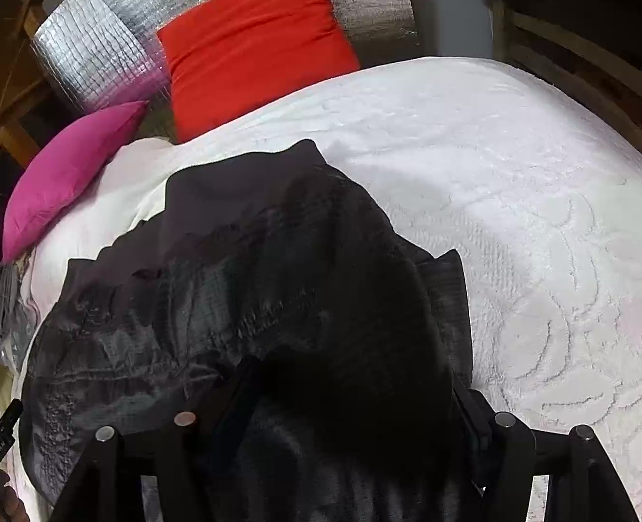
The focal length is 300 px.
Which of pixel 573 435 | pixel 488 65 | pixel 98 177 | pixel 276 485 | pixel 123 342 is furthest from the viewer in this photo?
pixel 98 177

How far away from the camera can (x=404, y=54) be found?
64.4 centimetres

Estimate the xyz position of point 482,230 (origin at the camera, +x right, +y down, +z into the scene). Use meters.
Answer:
(0.108, -0.022, 0.177)

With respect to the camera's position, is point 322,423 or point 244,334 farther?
point 244,334

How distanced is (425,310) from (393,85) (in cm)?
34.8

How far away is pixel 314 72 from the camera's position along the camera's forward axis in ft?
1.599

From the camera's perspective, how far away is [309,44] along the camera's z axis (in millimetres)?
474

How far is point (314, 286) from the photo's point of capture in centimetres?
13.6

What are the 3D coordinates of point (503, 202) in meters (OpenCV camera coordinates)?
(0.131, -0.044, 0.184)

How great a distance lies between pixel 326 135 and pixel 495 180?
7.38 inches

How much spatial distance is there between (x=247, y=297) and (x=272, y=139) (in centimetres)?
26.6

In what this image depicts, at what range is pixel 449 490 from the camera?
7.7 cm

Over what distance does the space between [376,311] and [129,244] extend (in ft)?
0.972

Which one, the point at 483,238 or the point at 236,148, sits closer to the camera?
the point at 483,238

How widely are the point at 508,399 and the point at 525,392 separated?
1.1cm

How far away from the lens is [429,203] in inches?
8.13

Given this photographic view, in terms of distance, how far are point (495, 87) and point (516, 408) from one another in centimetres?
35.7

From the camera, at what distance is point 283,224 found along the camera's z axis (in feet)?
0.537

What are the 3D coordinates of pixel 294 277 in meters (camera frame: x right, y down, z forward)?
(-0.013, 0.008, 0.142)

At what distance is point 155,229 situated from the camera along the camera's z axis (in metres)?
0.277

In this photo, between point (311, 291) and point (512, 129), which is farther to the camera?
point (512, 129)

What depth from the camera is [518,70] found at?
295 mm

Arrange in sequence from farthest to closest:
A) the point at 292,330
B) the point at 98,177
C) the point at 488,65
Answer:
the point at 98,177
the point at 488,65
the point at 292,330
